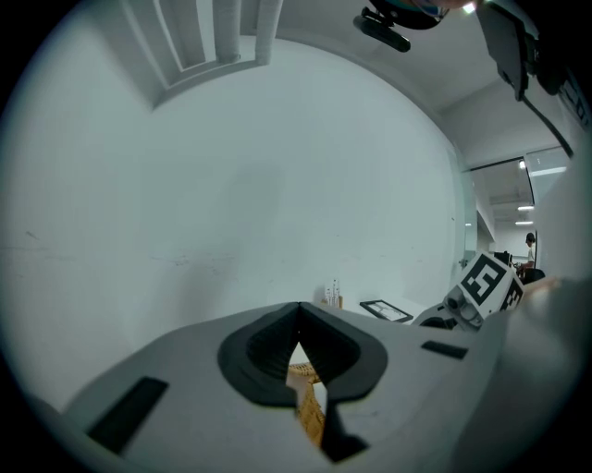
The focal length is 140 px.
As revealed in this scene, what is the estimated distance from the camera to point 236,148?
16.95 inches

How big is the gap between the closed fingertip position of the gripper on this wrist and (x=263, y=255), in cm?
39.6

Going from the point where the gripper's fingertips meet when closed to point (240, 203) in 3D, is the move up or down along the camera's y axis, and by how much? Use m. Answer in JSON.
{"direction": "up", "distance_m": 0.167}

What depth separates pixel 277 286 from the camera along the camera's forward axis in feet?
1.66

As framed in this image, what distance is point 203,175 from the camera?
16.28 inches

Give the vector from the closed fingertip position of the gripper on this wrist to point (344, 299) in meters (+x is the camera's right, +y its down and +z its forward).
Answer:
(0.201, 0.226, 0.458)

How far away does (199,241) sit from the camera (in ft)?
1.40

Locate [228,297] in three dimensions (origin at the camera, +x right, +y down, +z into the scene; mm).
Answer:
(-255, 228, 463)

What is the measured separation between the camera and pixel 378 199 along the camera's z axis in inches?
22.77

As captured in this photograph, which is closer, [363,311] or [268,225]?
[268,225]

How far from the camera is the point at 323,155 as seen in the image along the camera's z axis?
1.653 ft

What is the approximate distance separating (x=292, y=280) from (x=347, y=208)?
1.174 ft

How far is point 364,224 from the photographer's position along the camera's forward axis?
56.8 centimetres

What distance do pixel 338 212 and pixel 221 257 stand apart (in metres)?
0.47

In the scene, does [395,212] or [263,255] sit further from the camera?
[395,212]

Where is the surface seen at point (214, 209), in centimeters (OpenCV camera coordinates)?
(-28.3, -9.4, 43.4)

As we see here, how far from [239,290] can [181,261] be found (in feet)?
0.77

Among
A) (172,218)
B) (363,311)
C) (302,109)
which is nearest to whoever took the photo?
(172,218)

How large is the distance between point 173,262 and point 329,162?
2.309ft

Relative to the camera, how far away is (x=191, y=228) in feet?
1.37

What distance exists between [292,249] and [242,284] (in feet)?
0.73

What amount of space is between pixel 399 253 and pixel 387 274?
0.13m

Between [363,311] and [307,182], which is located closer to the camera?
[307,182]

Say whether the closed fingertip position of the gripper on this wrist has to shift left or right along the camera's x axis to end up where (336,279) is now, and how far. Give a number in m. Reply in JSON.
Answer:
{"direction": "right", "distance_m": 0.153}

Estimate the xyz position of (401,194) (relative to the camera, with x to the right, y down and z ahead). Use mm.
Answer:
(550, -222, 617)

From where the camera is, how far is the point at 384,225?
1.956 feet

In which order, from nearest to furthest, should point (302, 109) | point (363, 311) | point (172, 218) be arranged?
point (172, 218) → point (302, 109) → point (363, 311)
